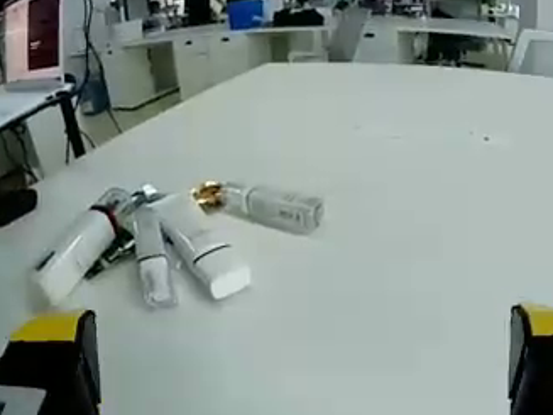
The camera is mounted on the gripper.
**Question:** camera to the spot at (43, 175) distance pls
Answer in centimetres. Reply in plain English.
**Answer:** The estimated depth of the spot at (43, 175) from the camera is 184.6 centimetres.

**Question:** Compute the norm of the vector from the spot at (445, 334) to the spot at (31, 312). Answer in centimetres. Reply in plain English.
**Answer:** The 3D distance between the spot at (445, 334) and the spot at (31, 312) comes to 38.6 centimetres.

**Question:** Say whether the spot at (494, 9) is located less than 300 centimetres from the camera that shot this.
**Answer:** Nope.

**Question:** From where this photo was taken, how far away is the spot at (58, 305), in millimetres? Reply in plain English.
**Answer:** The camera is separated from the spot at (58, 305) by 309 millimetres.

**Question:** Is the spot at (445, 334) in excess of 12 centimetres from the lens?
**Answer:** Yep.

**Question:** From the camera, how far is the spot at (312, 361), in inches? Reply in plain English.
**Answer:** The depth of the spot at (312, 361) is 9.7 inches.

